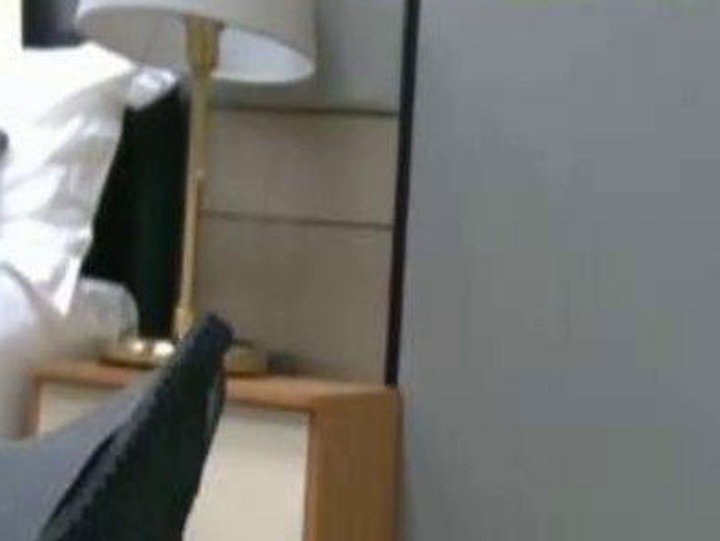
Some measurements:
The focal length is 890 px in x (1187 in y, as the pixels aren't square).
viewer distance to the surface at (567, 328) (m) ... 1.28
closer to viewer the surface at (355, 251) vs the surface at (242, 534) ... surface at (242, 534)
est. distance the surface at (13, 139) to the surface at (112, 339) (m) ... 0.24
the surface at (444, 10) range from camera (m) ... 1.38
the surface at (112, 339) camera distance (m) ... 1.37
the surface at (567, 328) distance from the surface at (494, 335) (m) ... 0.11
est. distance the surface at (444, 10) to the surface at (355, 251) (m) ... 0.30
